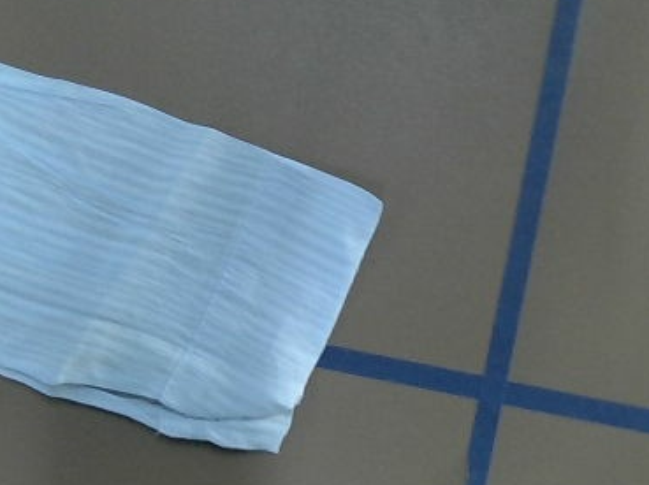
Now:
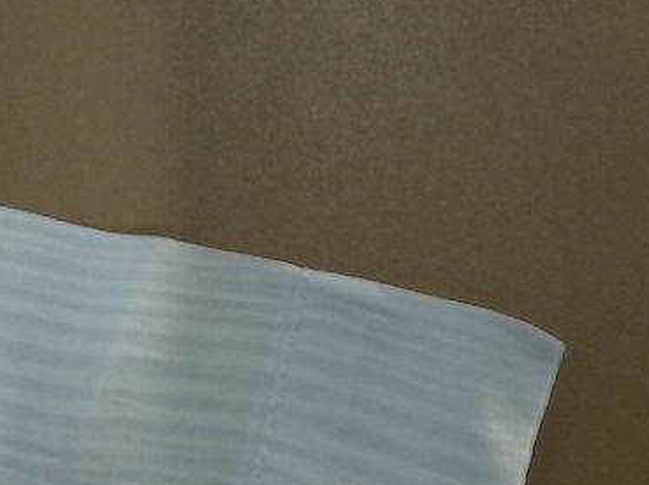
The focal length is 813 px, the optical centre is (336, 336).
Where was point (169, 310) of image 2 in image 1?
[211, 162]
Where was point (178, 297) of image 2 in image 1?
[216, 157]
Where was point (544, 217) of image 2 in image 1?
[388, 147]
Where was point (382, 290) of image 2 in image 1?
[308, 169]
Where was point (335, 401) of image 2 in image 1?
[278, 215]
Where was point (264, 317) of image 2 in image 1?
[252, 172]
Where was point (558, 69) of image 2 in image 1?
[406, 79]
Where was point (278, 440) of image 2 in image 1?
[250, 229]
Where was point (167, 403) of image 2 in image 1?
[202, 204]
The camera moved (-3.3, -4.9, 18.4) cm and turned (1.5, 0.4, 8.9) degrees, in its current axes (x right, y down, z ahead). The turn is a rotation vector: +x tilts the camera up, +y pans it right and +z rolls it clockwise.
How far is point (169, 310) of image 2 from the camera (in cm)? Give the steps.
Same point in image 1: (211, 162)
Lens distortion: small
Corrected for the turn = (211, 162) rotated by (-1.5, -0.4, -8.9) degrees = (182, 206)
Disparity in y = 206 - 310 = -104 px
Pixels from centre = 206 - 336 = -130 px
Depth = (focal length * move down - pixels from centre * move ahead) / disparity = (813 * (-4.9) - (-130) * 18.4) / (-104) = (-3983.7 - (-2392)) / (-104) = -1591.7 / (-104) = 15.3 cm
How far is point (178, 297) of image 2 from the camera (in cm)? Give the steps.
Same point in image 1: (216, 157)
Lens distortion: small
Corrected for the turn = (216, 157) rotated by (-1.5, -0.4, -8.9) degrees = (186, 200)
Disparity in y = 200 - 297 = -97 px
Pixels from centre = 200 - 336 = -136 px
Depth = (focal length * move down - pixels from centre * move ahead) / disparity = (813 * (-4.9) - (-136) * 18.4) / (-97) = (-3983.7 - (-2502.4)) / (-97) = -1481.3 / (-97) = 15.3 cm
